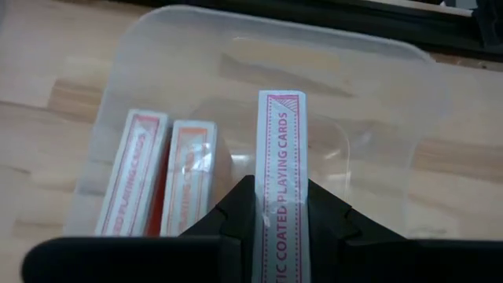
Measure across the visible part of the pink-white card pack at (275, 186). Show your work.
True span ≈ 1.8 cm
Edge pixels: (255, 186), (306, 186)
Span in pixels = 306 - 255 = 51 px
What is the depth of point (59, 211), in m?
0.169
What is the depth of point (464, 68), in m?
0.199
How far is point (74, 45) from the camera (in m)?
0.195
